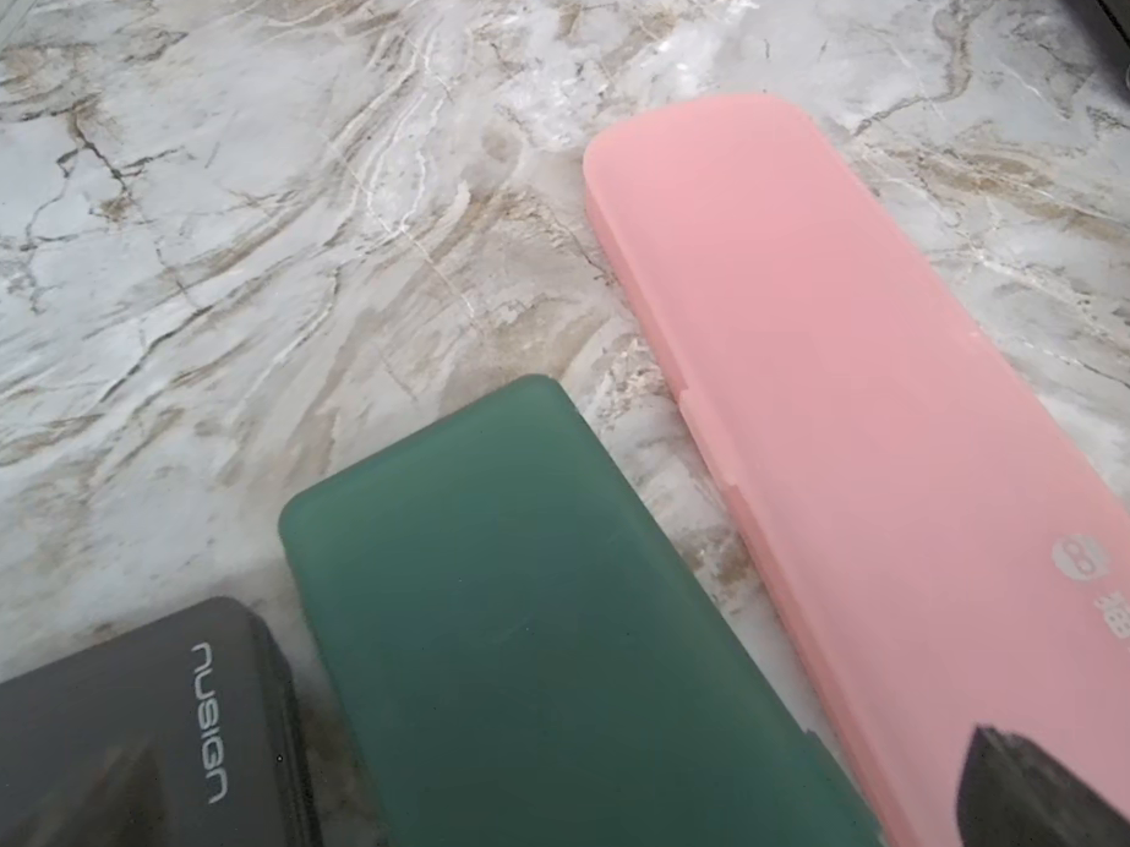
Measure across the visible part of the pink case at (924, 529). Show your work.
True span: about 7.8 cm
Edge pixels: (789, 633), (1057, 427)
Apparent span = sqrt((1057 - 789)^2 + (633 - 427)^2) = 338 px
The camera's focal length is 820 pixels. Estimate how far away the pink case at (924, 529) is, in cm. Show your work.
Depth = focal length * true span / apparent span = 820 * 7.8 / 338 = 18.9 cm
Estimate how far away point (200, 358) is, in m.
0.231
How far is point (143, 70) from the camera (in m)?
0.317
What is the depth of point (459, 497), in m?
0.175
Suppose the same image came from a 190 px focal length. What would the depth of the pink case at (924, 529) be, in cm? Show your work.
Depth = focal length * true span / apparent span = 190 * 7.8 / 338 = 4.4 cm
